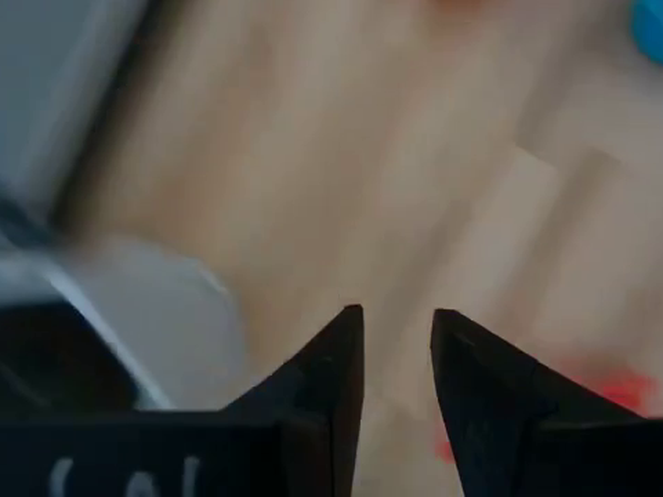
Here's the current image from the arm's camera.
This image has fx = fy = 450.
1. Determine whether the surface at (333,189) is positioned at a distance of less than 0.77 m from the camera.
Yes
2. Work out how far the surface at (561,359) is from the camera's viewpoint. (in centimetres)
That's 31.3 cm.
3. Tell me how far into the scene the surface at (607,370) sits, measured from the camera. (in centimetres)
Depth: 31.0 cm.
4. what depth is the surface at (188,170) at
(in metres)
Looks like 0.329 m.
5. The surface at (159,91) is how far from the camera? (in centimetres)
I'd estimate 32.6 cm.
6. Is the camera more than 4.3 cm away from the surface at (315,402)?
Yes
